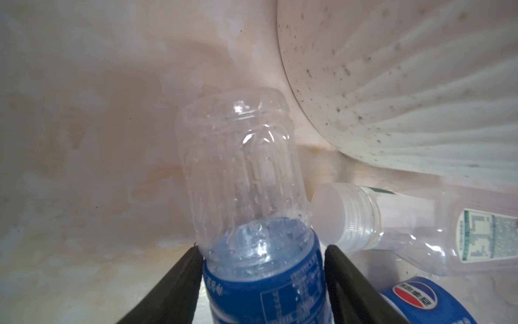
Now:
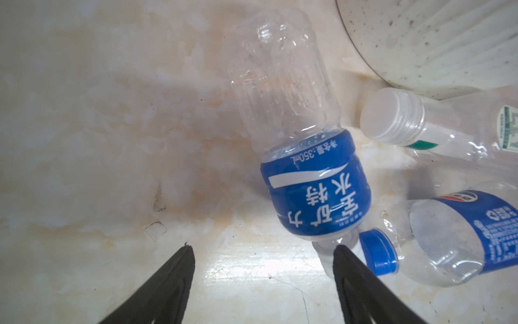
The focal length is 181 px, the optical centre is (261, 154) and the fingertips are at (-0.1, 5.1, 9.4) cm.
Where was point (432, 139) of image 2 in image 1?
[389, 245]
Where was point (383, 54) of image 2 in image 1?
[335, 133]
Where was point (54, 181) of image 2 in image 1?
out of view
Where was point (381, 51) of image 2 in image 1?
[332, 130]
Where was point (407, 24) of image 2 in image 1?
[356, 118]
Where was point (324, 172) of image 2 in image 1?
out of view
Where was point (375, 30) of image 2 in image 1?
[323, 109]
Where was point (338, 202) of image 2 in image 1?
out of view
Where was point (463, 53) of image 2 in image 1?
[418, 159]
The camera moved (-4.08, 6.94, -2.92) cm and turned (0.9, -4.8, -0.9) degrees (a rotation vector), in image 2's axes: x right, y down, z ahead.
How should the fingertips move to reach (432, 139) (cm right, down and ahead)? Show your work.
Match in image 1: (389, 245)
Lens distortion: small
Corrected for the turn = (389, 245) rotated by (-0.9, 4.8, 0.9) degrees = (413, 257)
Disparity in y = 257 - 139 = 118 px
Pixels from centre = 257 - 154 = 103 px
Depth = (focal length * move down - pixels from centre * move ahead) / disparity = (181 * 6.94 - 103 * (-2.92)) / 118 = (1256.14 - (-300.76)) / 118 = 1556.9 / 118 = 13.2 cm
Right of the camera = (x - centre x) * depth / focal length = (432 - 261) * 13.2 / 181 = 12.5 cm
Down from the camera = (y - centre y) * depth / focal length = (139 - 154) * 13.2 / 181 = -1.1 cm
From the fingertips = (right, down, depth) - fingertips = (12.5, -1.1, 13.2) - (-0.1, 5.1, 9.4) = (12.6, -6.2, 3.8) cm
Between the fingers? no
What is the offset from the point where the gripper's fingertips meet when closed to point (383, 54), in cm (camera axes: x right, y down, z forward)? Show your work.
Match in image 1: (335, 133)
Lens distortion: small
Corrected for the turn = (335, 133) rotated by (-0.9, 4.8, 0.9) degrees = (354, 136)
Disparity in y = 136 - 54 = 82 px
Pixels from centre = 136 - 154 = -18 px
Depth = (focal length * move down - pixels from centre * move ahead) / disparity = (181 * 6.94 - (-18) * (-2.92)) / 82 = (1256.14 - 52.56) / 82 = 1203.58 / 82 = 14.7 cm
Right of the camera ≈ 9.8 cm
Down from the camera ≈ -7.5 cm
From the fingertips = (right, down, depth) - fingertips = (9.8, -7.5, 14.7) - (-0.1, 5.1, 9.4) = (9.9, -12.6, 5.3) cm
Between the fingers? no
